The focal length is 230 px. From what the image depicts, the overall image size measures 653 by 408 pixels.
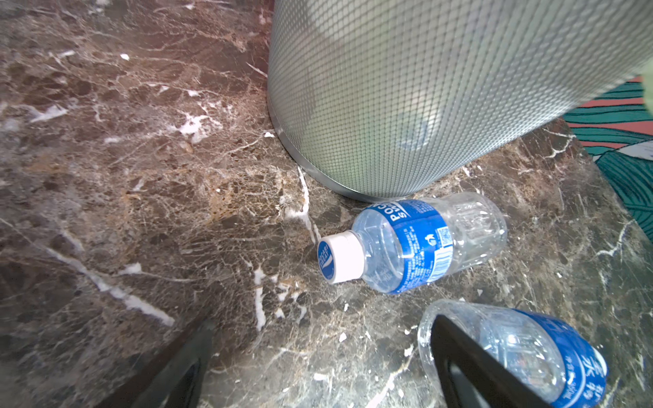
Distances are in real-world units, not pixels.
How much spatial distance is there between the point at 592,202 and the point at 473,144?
448 mm

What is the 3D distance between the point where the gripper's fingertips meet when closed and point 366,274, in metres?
0.073

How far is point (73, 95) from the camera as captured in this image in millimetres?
175

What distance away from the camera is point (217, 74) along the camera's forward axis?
0.228 meters

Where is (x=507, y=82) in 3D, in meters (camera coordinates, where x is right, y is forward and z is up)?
(0.084, 0.103, 0.048)

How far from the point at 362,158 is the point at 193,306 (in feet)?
0.495

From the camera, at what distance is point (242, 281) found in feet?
0.548

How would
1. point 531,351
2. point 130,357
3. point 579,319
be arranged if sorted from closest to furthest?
point 130,357 < point 531,351 < point 579,319

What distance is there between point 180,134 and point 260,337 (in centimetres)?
16.2

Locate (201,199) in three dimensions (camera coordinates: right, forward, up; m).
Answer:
(-0.092, 0.179, -0.002)

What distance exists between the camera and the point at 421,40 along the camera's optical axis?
0.102 meters

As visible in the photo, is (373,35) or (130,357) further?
(130,357)

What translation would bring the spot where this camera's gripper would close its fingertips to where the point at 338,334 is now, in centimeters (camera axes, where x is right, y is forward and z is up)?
(1.5, 8.2, -4.8)

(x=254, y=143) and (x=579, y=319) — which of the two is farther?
(x=579, y=319)

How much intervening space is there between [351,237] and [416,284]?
0.055 m

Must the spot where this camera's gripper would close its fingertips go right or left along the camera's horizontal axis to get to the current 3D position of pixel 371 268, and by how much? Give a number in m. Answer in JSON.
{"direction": "right", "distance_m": 0.036}

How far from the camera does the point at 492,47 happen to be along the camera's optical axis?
93 millimetres

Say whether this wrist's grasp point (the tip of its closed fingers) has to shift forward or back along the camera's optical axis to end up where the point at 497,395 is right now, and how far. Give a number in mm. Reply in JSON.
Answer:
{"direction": "back", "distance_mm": 32}

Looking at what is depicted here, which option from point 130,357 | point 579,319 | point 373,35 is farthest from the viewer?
point 579,319

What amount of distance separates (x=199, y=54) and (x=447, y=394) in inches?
11.74

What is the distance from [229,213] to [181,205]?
0.034 meters

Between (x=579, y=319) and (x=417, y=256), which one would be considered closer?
(x=417, y=256)

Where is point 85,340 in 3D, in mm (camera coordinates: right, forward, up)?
(-132, 129, -76)

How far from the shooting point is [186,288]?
0.154 metres

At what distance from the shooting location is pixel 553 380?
0.155 meters

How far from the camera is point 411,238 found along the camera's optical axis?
152 mm

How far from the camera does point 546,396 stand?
0.155 metres
